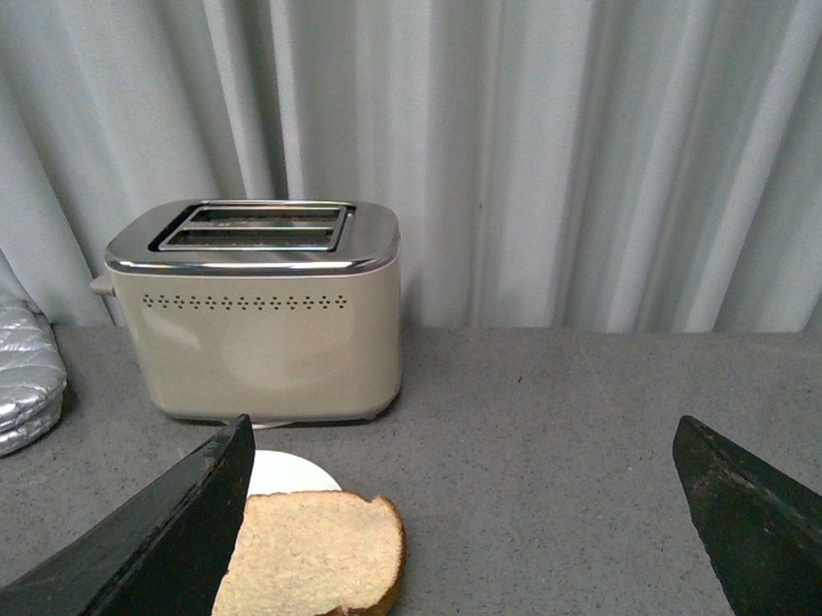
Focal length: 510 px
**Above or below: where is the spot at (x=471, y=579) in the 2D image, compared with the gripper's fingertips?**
Below

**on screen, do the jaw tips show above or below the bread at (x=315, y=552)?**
Above

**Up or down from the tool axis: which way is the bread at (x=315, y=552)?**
Down

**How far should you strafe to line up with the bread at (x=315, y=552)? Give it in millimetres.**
77 mm to the left

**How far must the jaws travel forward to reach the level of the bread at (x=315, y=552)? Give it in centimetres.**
15.2 cm

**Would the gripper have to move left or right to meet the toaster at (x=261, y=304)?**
Left

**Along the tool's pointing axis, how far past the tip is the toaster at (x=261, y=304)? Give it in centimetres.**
29.1 cm

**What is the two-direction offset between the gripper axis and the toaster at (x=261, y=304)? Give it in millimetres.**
132 mm to the left, then 134 mm down

